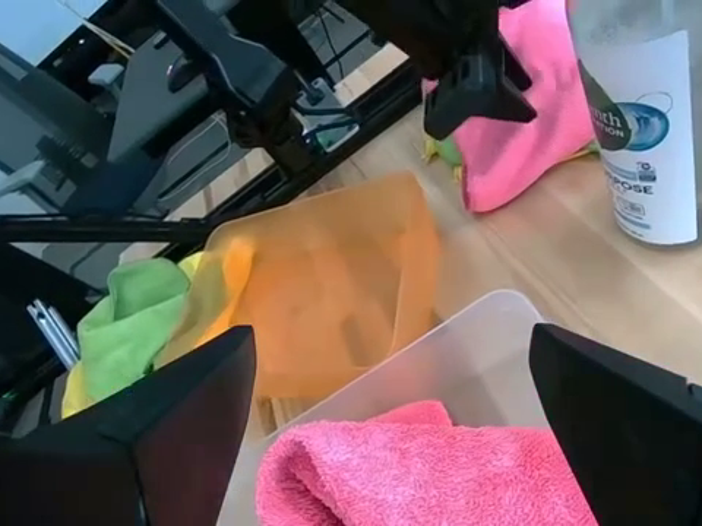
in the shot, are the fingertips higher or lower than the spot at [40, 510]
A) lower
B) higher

B

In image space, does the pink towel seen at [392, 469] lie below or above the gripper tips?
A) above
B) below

B

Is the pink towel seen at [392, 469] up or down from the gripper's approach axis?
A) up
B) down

B

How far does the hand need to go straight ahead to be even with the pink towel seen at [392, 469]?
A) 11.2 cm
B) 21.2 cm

A

